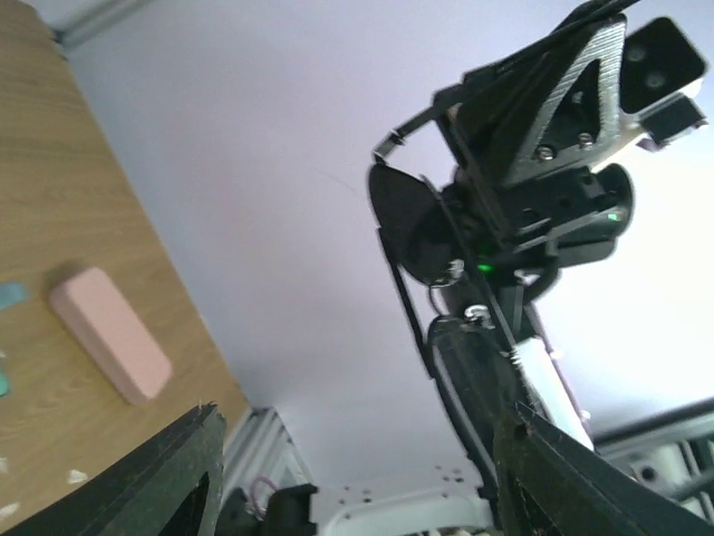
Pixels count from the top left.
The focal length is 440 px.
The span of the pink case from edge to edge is 66 mm.
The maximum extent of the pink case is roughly 163 mm.
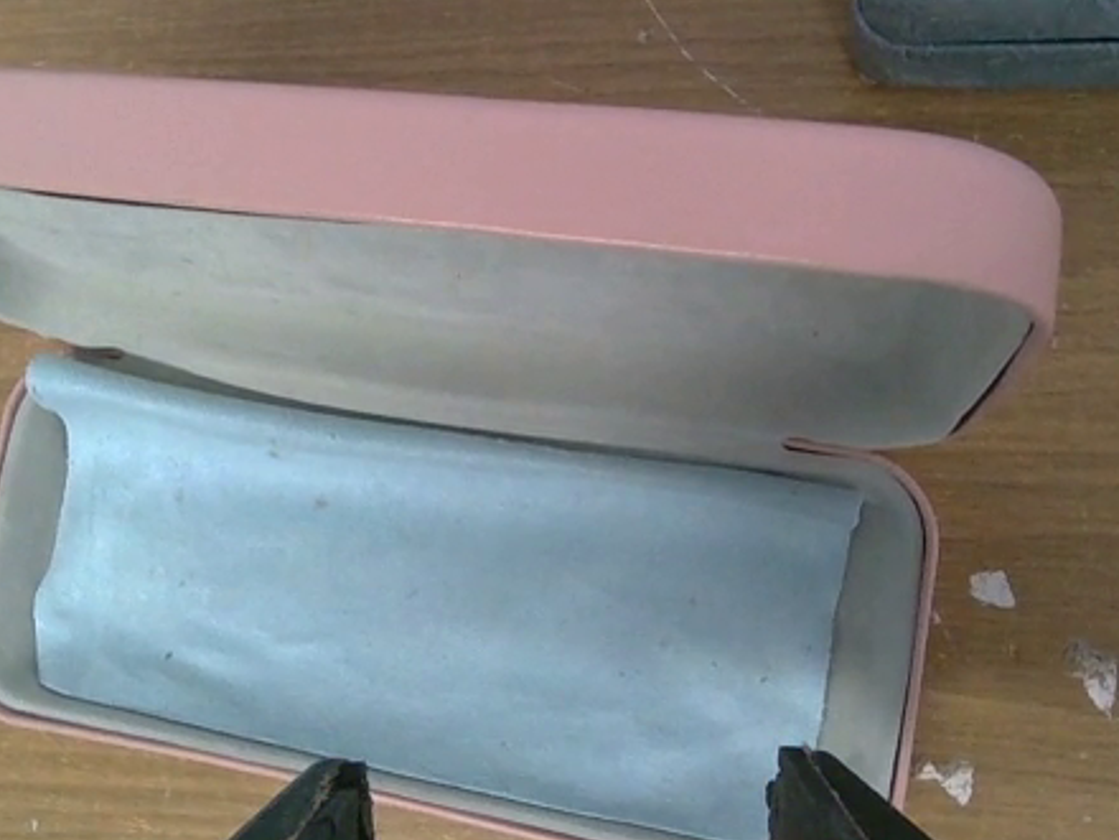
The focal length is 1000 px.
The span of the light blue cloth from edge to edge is 59 mm.
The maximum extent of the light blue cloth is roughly 142 mm.
